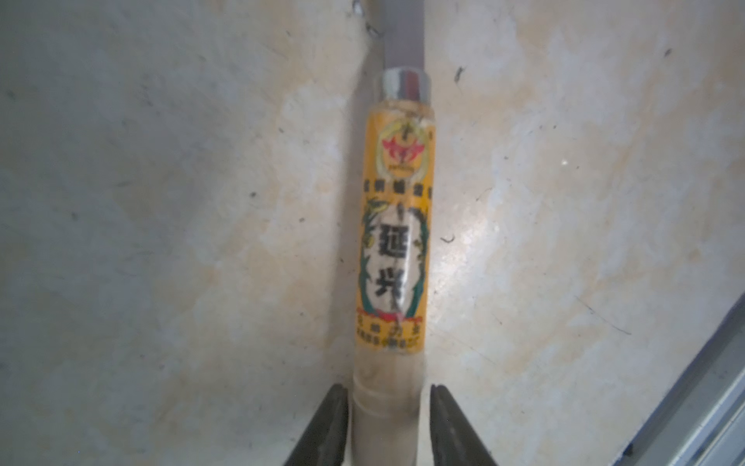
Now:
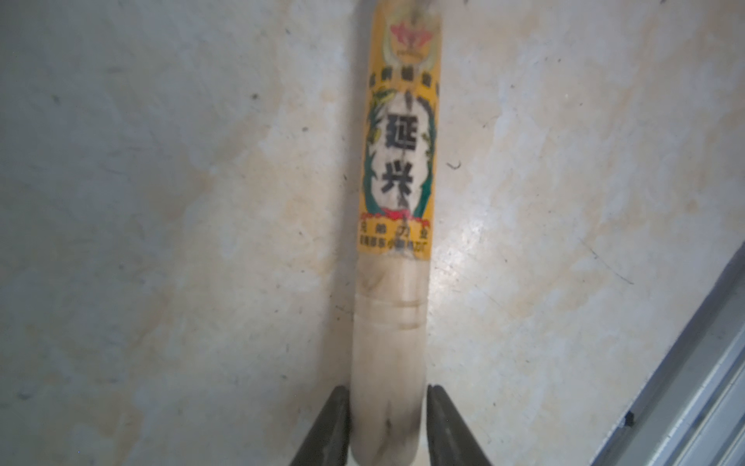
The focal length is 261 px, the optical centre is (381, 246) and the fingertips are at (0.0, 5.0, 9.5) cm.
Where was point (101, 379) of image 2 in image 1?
[132, 450]
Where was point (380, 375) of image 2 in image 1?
[376, 455]
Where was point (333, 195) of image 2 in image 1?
[331, 277]
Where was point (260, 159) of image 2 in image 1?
[261, 251]
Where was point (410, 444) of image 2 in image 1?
out of view
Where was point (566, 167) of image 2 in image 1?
[562, 229]
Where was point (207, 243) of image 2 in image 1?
[217, 330]
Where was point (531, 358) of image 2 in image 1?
[526, 409]
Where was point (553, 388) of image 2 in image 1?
[548, 434]
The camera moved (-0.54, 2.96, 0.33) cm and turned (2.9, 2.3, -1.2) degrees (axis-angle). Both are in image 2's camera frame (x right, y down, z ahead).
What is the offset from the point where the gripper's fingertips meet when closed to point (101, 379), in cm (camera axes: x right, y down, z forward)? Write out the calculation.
Match in image 1: (132, 450)
Lens distortion: small
Corrected for the turn = (132, 450) rotated by (-2.9, -2.3, 1.2) degrees = (95, 476)
Parallax in y = 476 − 379 = 97 px
Pixels from centre = 476 − 246 = 230 px
Depth = (focal length × move down − pixels from centre × move ahead) ÷ parallax = (261 × 2.96 − 230 × 0.33) ÷ 97 = (772.56 − 75.9) ÷ 97 = 696.66 ÷ 97 = 7.2 cm
Right of the camera ≈ -7.8 cm
Down from the camera ≈ 3.4 cm
From the fingertips = (right, down, depth) − fingertips = (-7.8, 3.4, 7.2) − (0.0, 5.0, 9.5) = (-7.8, -1.6, -2.3) cm
Between the fingers? no
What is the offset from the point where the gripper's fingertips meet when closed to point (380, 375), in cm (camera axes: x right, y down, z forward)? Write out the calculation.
Match in image 1: (376, 455)
Lens distortion: small
Corrected for the turn = (376, 455) rotated by (-2.9, -2.3, 1.2) degrees = (360, 478)
Parallax in y = 478 − 375 = 103 px
Pixels from centre = 478 − 246 = 232 px
Depth = (focal length × move down − pixels from centre × move ahead) ÷ parallax = (261 × 2.96 − 232 × 0.33) ÷ 103 = (772.56 − 76.56) ÷ 103 = 696 ÷ 103 = 6.8 cm
Right of the camera ≈ 0.0 cm
Down from the camera ≈ 3.1 cm
From the fingertips = (right, down, depth) − fingertips = (0.0, 3.1, 6.8) − (0.0, 5.0, 9.5) = (0.0, -1.9, -2.7) cm
Between the fingers? no
